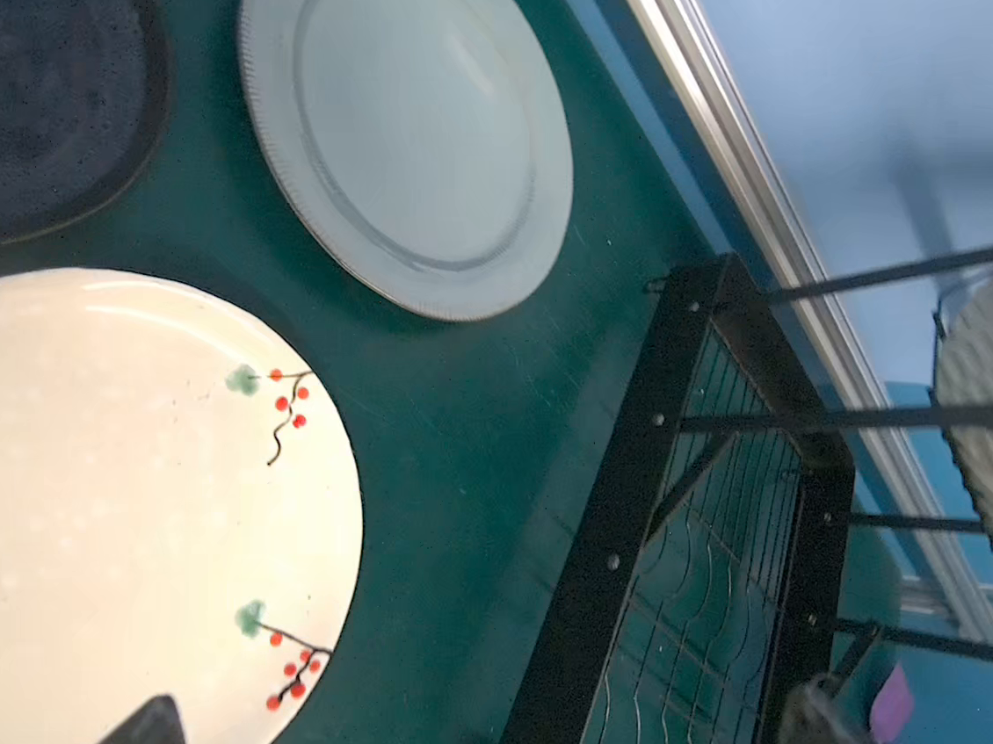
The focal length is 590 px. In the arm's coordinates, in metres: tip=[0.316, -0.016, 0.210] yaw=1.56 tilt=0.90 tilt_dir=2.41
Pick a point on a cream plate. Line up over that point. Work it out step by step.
Cream plate: at (397, 75)
Spot straight below the gripper: (165, 579)
Gap right in the picture ≈ 0.099 m
Gap up in the picture ≈ 0.251 m
Picture right, in the arm's axes = (cos(yaw), sin(yaw)) = (cos(1.56), sin(1.56)) = (0.011, 1.000)
Picture up, in the arm's axes = (-sin(yaw), cos(yaw)) = (-1.000, 0.011)
Move = gap right × picture right + gap up × picture up = 0.099 × (0.011, 1.000) + 0.251 × (-1.000, 0.011) = (-0.250, 0.102) m
Target = tip + move = (0.316, -0.016) + (-0.250, 0.102) = (0.066, 0.086) m
Length of the move = √((-0.250)² + 0.102²) = 0.270 m
Already lined up (within 0.02 m)? 0.270 ≥ 0.02, so no
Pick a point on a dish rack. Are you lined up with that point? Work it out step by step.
Dish rack: at (690, 624)
Spot straight below the gripper: (165, 579)
Gap right in the picture ≈ 0.387 m
Gap up in the picture ≈ -0.069 m
Picture right, in the arm's axes = (cos(yaw), sin(yaw)) = (cos(1.56), sin(1.56)) = (0.011, 1.000)
Picture up, in the arm's axes = (-sin(yaw), cos(yaw)) = (-1.000, 0.011)
Move = gap right × picture right + gap up × picture up = 0.387 × (0.011, 1.000) + (-0.069) × (-1.000, 0.011) = (0.073, 0.386) m
Target = tip + move = (0.316, -0.016) + (0.073, 0.386) = (0.389, 0.370) m
Length of the move = √(0.073² + 0.386²) = 0.393 m
Lined up (within 0.02 m)? 0.393 ≥ 0.02, so no
